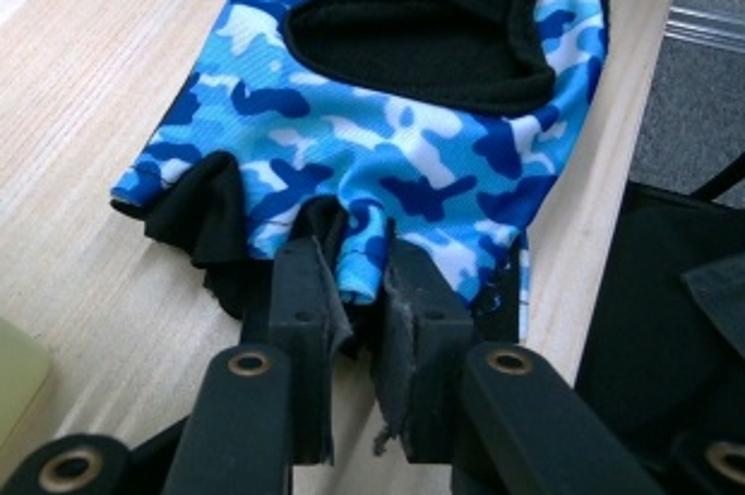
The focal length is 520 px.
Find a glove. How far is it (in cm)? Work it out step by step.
Position in the image: (388, 92)
Opposite edges: (157, 129), (580, 129)
Apparent span = 580 - 157 = 423 px
True span ~ 7.6 cm
Depth = focal length * true span / apparent span = 520 * 7.6 / 423 = 9.3 cm
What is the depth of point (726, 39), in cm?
102.4
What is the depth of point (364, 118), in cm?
9.1
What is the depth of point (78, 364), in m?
0.115
